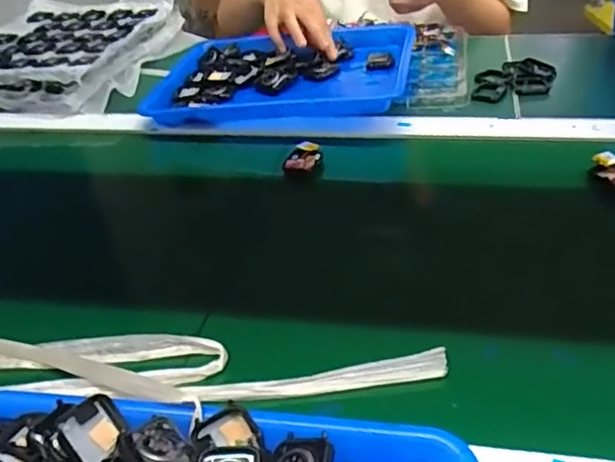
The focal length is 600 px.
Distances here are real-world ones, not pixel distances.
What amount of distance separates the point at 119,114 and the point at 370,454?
59.9 centimetres

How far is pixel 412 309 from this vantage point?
3.720 feet

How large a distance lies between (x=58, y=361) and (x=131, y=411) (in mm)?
111

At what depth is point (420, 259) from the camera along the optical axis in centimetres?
112.2

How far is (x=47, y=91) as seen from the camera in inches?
31.49

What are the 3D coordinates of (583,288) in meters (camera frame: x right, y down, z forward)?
(0.480, 0.101, 1.029)

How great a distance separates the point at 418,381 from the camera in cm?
41.2

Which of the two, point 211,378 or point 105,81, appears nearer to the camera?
point 211,378

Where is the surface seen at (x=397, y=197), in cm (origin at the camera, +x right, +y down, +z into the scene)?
(16.6, -6.1, 110.6)

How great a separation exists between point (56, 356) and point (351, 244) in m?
0.720

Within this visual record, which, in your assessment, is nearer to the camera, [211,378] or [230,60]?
[211,378]

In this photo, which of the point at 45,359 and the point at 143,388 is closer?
the point at 143,388

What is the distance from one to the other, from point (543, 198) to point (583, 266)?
13.5 cm

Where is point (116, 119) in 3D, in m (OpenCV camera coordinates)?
(-0.246, -0.144, 0.792)

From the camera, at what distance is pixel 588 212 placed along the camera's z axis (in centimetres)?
101.6

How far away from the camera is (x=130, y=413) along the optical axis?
375 mm

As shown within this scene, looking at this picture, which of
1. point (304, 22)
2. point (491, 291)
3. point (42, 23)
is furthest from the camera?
point (491, 291)

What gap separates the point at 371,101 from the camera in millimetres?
683

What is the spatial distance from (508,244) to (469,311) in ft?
0.468

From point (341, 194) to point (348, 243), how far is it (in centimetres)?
9.2

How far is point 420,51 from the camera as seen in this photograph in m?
0.852

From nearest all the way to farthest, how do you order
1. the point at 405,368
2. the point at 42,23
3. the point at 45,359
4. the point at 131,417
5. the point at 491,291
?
1. the point at 131,417
2. the point at 405,368
3. the point at 45,359
4. the point at 42,23
5. the point at 491,291

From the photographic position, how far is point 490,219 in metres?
1.086
